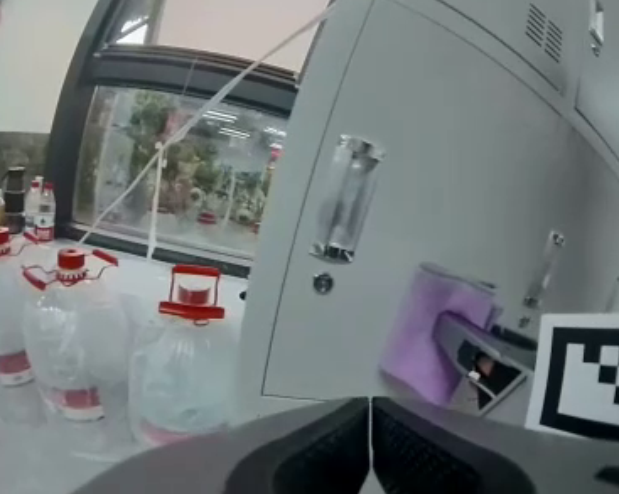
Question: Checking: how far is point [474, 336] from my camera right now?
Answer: about 15.4 cm

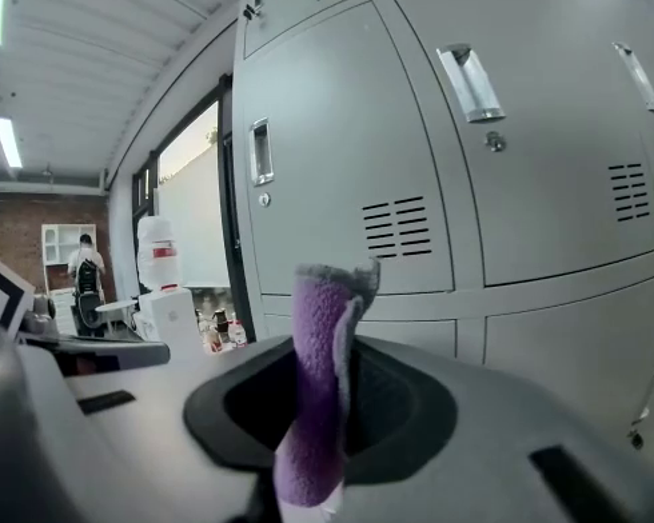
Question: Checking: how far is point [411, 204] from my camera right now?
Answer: about 19.7 cm

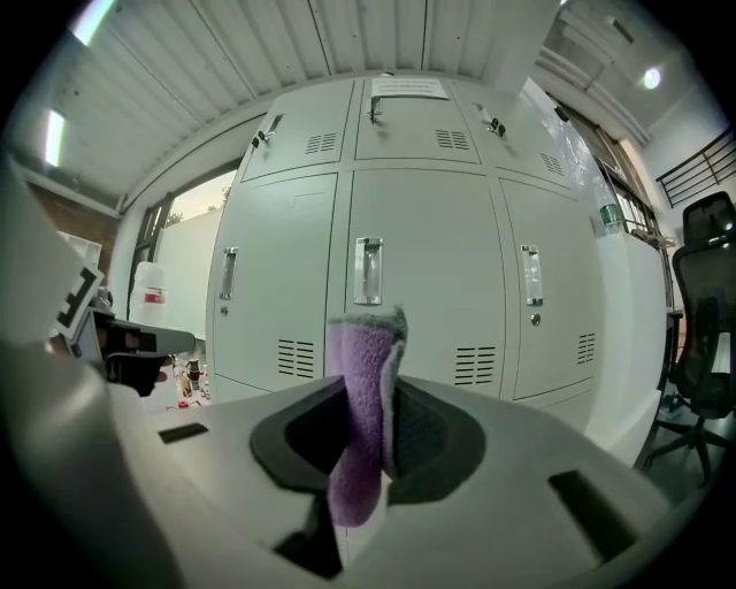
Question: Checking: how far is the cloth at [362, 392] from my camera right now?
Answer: about 8.4 cm

